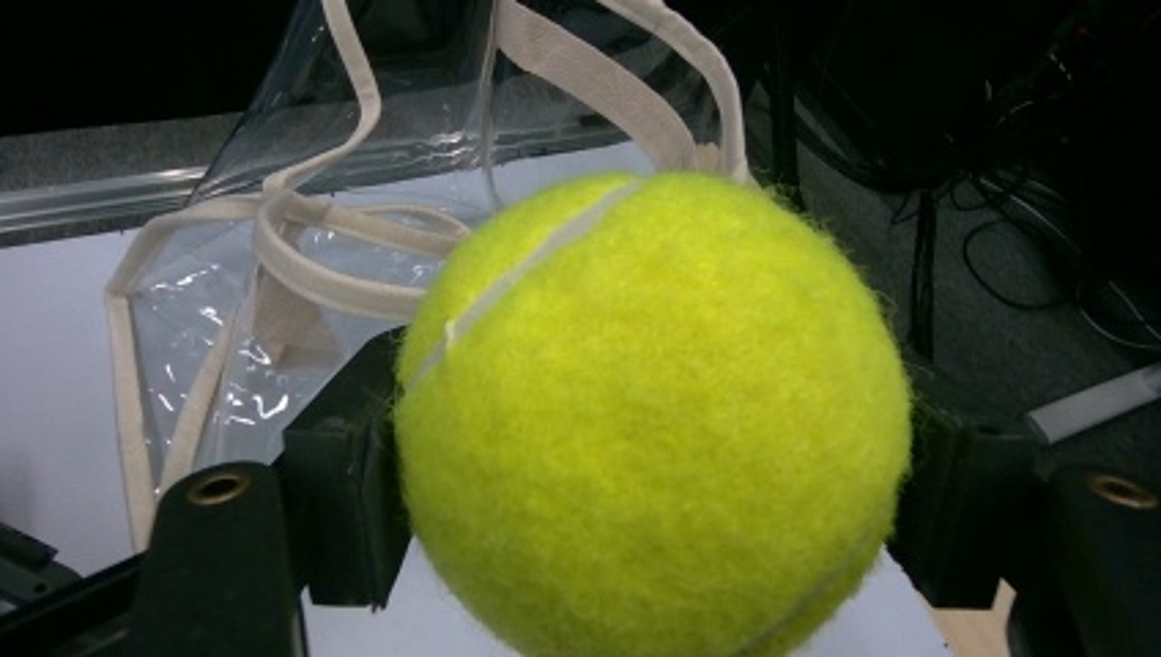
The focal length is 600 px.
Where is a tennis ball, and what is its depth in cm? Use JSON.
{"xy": [650, 417], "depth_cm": 6.0}
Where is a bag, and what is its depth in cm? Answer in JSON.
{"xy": [231, 351], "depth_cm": 23.0}
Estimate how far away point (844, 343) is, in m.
0.065
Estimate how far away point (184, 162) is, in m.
1.201
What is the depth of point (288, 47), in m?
0.271
